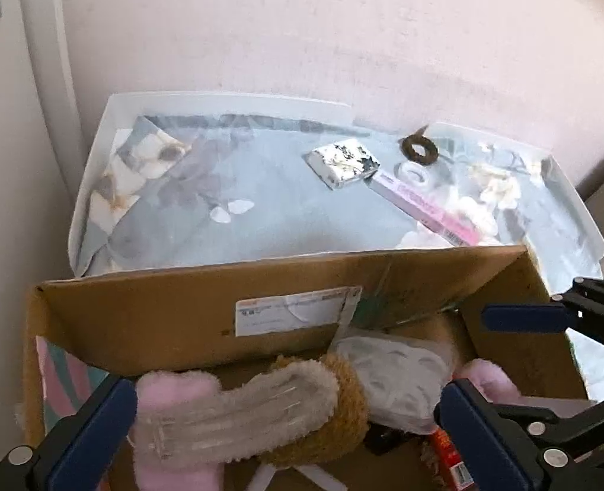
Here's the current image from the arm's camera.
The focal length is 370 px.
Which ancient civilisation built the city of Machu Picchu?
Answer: Machu Picchu was built by the Inca civilisation in the fifteenth century.
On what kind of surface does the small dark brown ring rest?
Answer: A light blue floral cloth
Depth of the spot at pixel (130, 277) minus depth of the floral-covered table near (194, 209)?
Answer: -0.162 m
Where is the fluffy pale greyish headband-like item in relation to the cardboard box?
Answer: The fluffy pale greyish item is inside the cardboard box.
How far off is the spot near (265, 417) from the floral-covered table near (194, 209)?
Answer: 0.201 m
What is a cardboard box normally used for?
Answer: Storing or transporting items
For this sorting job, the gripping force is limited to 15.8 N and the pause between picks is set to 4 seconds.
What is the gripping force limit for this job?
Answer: 15.8 N
